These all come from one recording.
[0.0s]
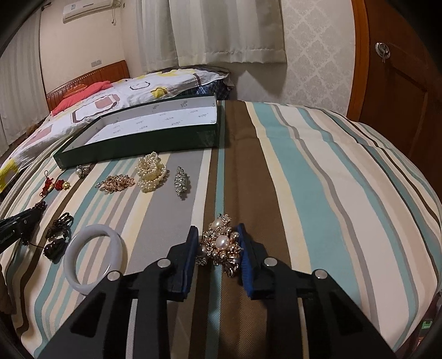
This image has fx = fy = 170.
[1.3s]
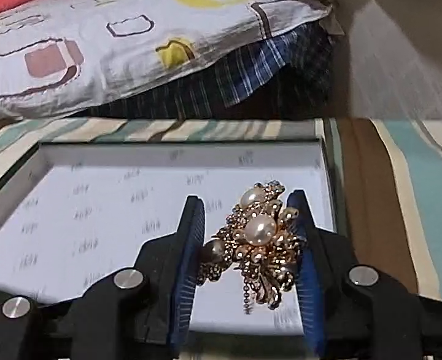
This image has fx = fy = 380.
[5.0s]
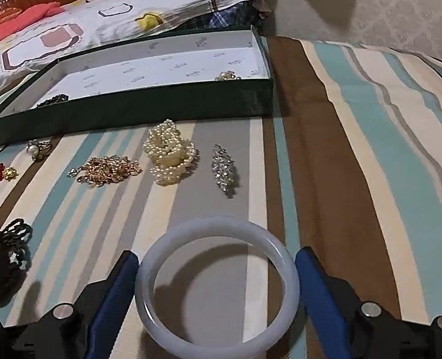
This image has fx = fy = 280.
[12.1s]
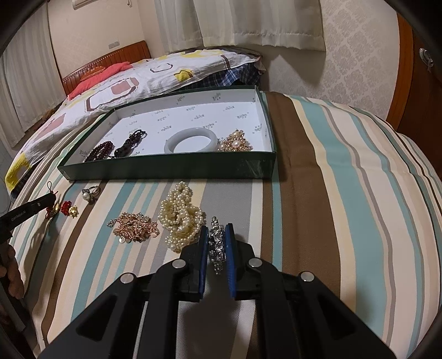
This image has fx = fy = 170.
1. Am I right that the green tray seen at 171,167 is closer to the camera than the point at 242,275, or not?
Nope.
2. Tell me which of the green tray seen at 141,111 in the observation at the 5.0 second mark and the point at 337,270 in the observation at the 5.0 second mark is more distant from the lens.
The green tray seen at 141,111 in the observation at the 5.0 second mark.
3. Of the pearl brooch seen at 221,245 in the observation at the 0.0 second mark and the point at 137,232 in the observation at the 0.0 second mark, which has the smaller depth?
The pearl brooch seen at 221,245 in the observation at the 0.0 second mark.
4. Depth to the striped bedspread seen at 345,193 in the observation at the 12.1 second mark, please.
About 139 mm.
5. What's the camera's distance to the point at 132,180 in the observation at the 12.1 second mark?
About 192 mm.
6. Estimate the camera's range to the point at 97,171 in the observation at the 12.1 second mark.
About 188 mm.
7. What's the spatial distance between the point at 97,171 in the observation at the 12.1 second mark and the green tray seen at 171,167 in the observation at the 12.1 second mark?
About 115 mm.
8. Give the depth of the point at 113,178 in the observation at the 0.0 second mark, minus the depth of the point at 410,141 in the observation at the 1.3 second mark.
-208 mm.
